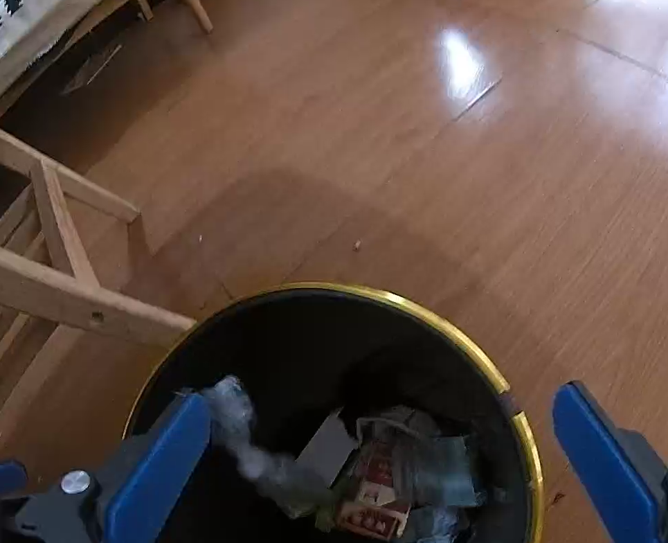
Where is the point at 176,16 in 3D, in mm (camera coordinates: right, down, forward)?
(-616, -945, 1313)

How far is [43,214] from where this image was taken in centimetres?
45.9

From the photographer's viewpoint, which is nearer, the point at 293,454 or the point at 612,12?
the point at 293,454

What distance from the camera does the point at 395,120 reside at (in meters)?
0.685

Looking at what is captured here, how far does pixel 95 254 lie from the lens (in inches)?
29.75

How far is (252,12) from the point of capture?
109.7 cm

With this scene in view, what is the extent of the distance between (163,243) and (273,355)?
0.469m

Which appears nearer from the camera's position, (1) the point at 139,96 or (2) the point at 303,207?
(2) the point at 303,207

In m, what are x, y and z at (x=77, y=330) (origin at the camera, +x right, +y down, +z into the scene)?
(-0.484, 0.108, 0.690)

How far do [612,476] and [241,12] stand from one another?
140.0cm

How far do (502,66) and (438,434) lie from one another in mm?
665

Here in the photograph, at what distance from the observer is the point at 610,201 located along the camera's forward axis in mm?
501

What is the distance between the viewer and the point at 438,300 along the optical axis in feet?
1.680

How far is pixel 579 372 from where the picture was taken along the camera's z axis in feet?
1.360

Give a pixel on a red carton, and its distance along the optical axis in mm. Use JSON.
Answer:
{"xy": [374, 505], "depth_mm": 354}

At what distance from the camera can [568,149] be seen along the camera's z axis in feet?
1.844

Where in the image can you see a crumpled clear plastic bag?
(244,446)

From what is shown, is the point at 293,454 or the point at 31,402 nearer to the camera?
the point at 293,454

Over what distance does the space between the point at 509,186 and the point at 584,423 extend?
537 mm
